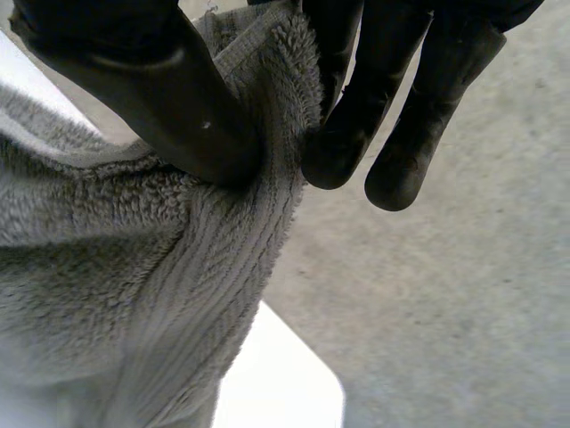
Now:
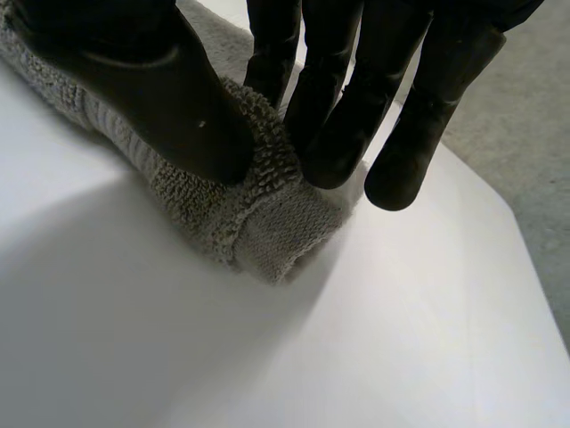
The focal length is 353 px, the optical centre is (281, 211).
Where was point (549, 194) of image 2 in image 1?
[372, 381]
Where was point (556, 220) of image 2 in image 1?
[379, 402]
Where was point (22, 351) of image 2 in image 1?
out of view
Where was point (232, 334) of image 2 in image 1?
out of view
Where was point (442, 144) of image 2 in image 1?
[296, 334]
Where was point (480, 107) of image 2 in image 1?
[321, 311]
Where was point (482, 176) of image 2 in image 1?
[326, 363]
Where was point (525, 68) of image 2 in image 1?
[347, 290]
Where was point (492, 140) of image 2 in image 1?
[330, 336]
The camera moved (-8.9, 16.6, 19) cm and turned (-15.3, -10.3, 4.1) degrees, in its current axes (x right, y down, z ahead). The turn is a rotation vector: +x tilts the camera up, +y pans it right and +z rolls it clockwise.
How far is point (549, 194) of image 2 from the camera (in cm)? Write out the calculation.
Same point in image 1: (372, 381)
Lens distortion: small
Corrected for the turn = (372, 381) rotated by (15.3, 10.3, -4.1) degrees = (441, 274)
Disparity in x = 441 − 549 = -108 px
Pixels from centre = 441 − 281 = 160 px
Depth = (focal length × move right − pixels from centre × move ahead) / disparity = (353 × (-8.9) − 160 × 19) / (-108) = (-3141.7 − 3040) / (-108) = -6181.7 / (-108) = 57.2 cm
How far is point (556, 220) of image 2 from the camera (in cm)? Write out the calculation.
Same point in image 1: (379, 402)
Lens distortion: small
Corrected for the turn = (379, 402) rotated by (15.3, 10.3, -4.1) degrees = (448, 293)
Disparity in x = 448 − 556 = -108 px
Pixels from centre = 448 − 281 = 167 px
Depth = (focal length × move right − pixels from centre × move ahead) / disparity = (353 × (-8.9) − 167 × 19) / (-108) = (-3141.7 − 3173) / (-108) = -6314.7 / (-108) = 58.5 cm
